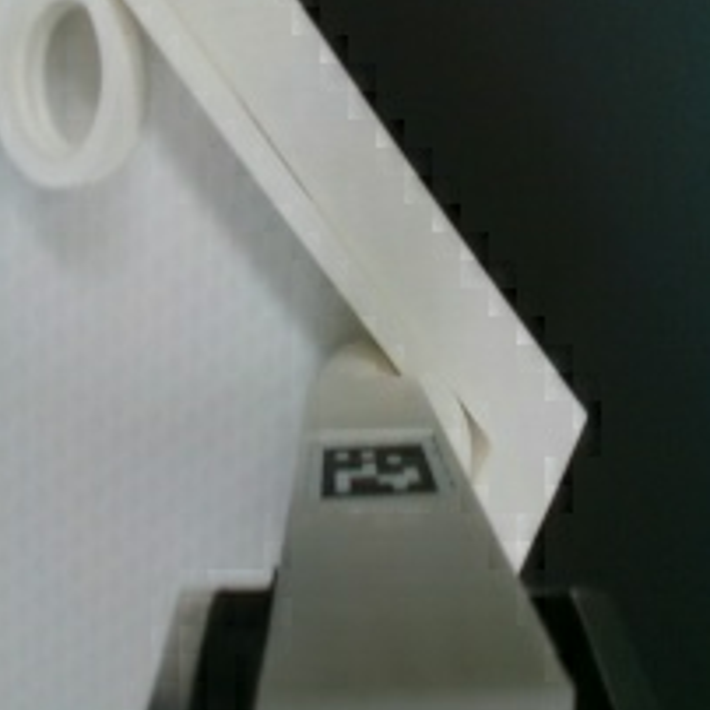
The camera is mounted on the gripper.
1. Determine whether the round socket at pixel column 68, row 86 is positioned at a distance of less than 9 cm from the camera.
No.
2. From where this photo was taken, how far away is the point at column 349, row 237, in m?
0.15 m.
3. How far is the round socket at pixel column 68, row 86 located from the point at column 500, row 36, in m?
0.13 m.
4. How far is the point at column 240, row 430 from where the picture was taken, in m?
0.18 m.
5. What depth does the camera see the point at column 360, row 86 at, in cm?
17 cm.
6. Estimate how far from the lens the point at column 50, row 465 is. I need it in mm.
179 mm.
